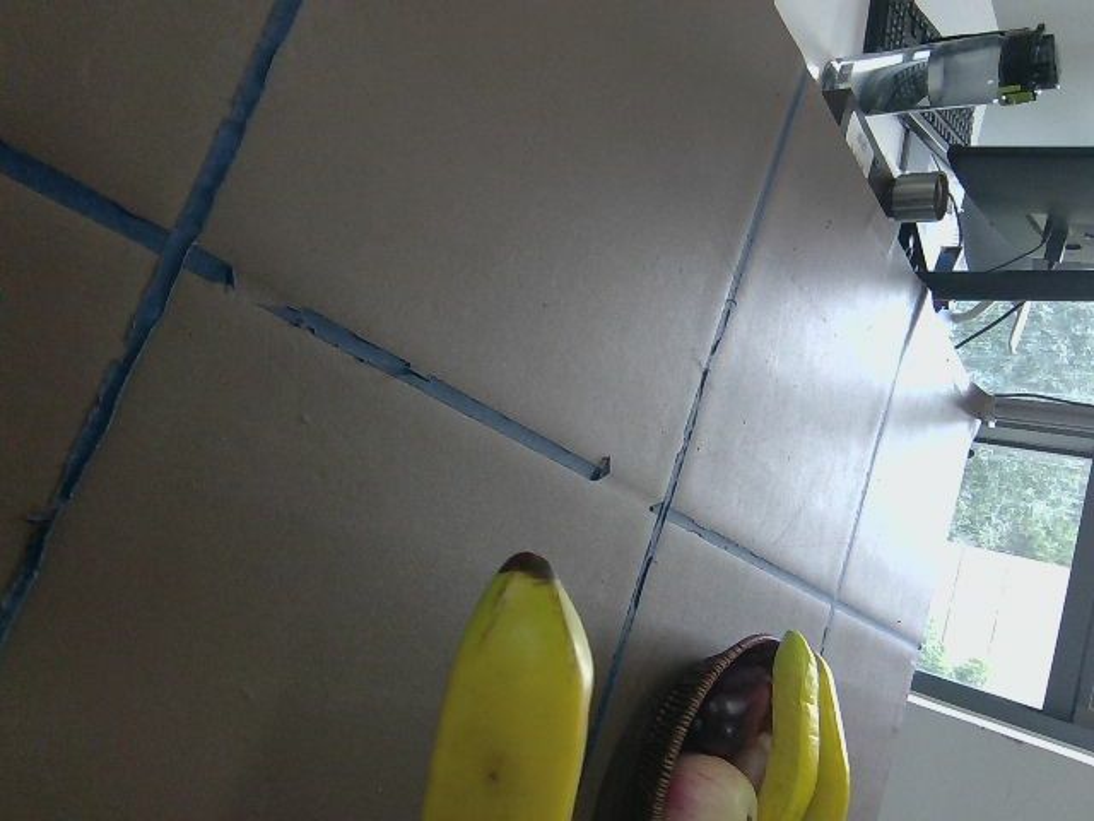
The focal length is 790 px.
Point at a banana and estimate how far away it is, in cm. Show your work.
Pixel: (515, 714)
Edge pixels: (450, 682), (588, 705)
Size in the image = √((588 - 450)² + (705 - 682)²) = 140 px
Real size ≈ 3.1 cm
Depth = focal length · real size / size in the image = 790 · 3.1 / 140 = 17.5 cm
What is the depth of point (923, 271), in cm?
111.7
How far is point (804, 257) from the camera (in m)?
0.72
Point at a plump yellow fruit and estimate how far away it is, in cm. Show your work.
Pixel: (788, 785)
Edge pixels: (773, 725), (818, 730)
Size in the image = √((818 - 773)² + (730 - 725)²) = 45 px
Real size ≈ 3.6 cm
Depth = focal length · real size / size in the image = 790 · 3.6 / 45 = 63.2 cm
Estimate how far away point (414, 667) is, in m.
0.43
